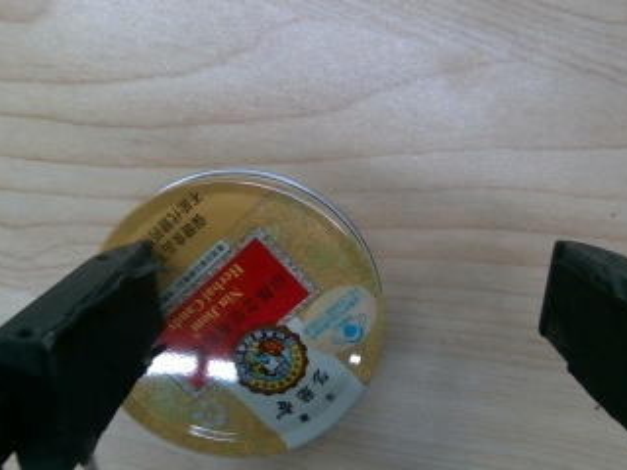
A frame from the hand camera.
**Compute the depth of the surface at [249, 91] in camera coordinates.
Options: 11.0 cm | 5.7 cm**
11.0 cm

**Estimate, in the real 3D scene, the distance from the surface at [167, 77] to the surface at [330, 128].
Options: 4.4 cm | 7.4 cm | 21.1 cm | 12.5 cm**
4.4 cm

**Depth-wise, how much farther is the surface at [351, 422] than the surface at [161, 408]?
Options: 7.6 cm | 1.7 cm | 2.7 cm | 4.6 cm**
2.7 cm

